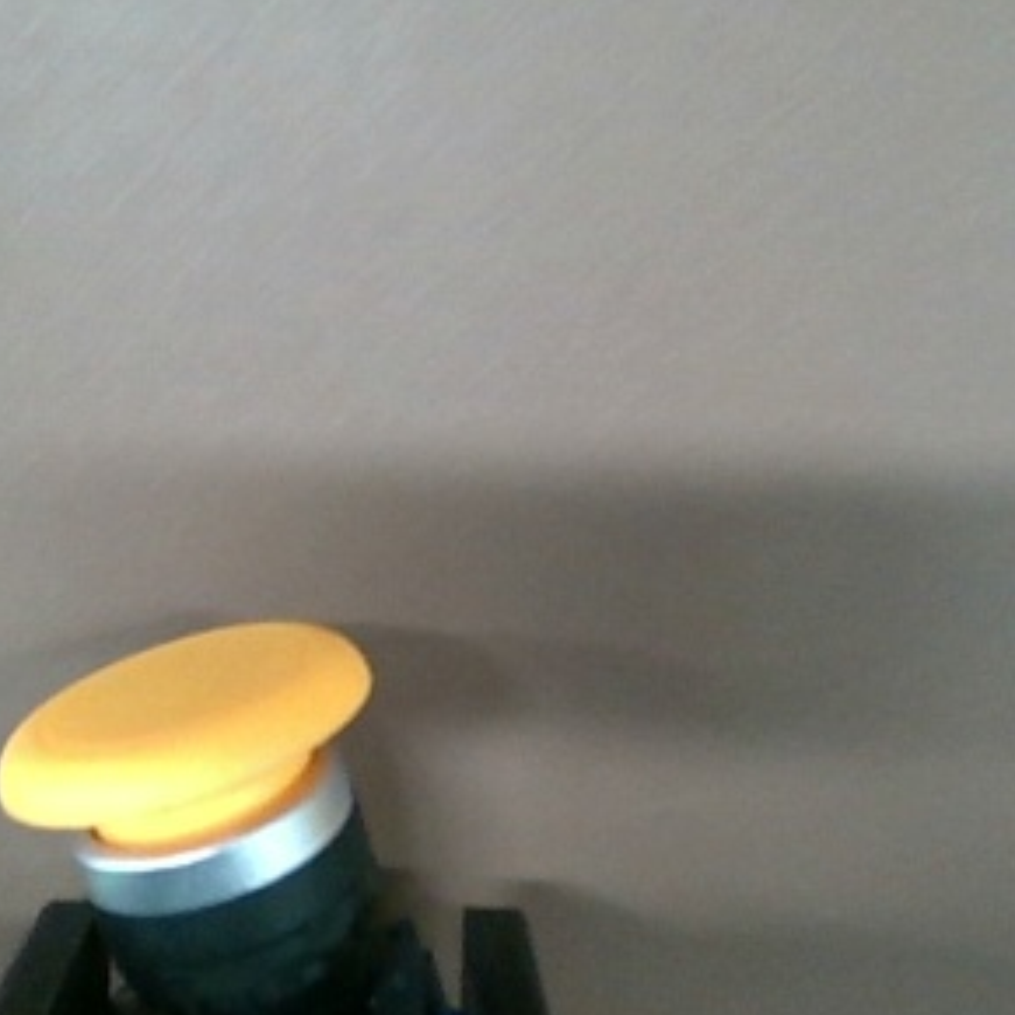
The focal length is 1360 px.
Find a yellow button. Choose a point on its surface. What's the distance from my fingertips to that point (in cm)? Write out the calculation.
Where the fingertips would meet: at (290, 981), depth ≈ 16.4 cm
Yellow button: at (187, 743), depth ≈ 13.4 cm
Forward = object depth - fingertip depth = 13.4 - 16.4 = -3.0 cm
Right of the fingertips ≈ -0.8 cm
Down from the fingertips ≈ -3.5 cm
Straight-line distance = √(forward² + right² + down²) = √((-3.0)² + (-0.8)² + (-3.5)²) = 4.7 cm
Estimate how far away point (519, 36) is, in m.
0.156
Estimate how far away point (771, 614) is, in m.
0.162
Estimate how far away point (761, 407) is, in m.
0.159
